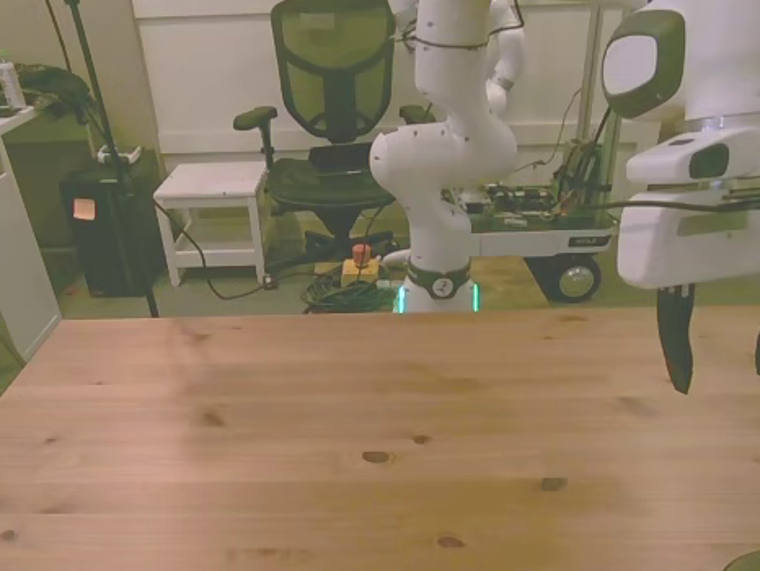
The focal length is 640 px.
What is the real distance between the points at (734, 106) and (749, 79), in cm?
2.0
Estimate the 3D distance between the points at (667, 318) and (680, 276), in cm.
4.6
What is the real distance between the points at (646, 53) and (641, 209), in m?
0.136
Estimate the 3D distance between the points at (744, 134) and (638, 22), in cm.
14.4
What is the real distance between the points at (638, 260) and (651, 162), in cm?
7.6
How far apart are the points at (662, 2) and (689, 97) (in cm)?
8.7
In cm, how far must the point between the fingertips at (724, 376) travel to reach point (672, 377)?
4.9
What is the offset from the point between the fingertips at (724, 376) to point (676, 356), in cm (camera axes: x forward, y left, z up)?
-1.8, 5.3, 1.7
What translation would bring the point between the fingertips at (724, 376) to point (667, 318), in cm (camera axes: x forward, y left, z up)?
-2.3, 6.2, 4.9
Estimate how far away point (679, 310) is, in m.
0.530
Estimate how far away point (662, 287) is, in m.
0.536
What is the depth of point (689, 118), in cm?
51.6
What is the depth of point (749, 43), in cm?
46.0
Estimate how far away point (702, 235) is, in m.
0.508
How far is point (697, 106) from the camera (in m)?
0.504
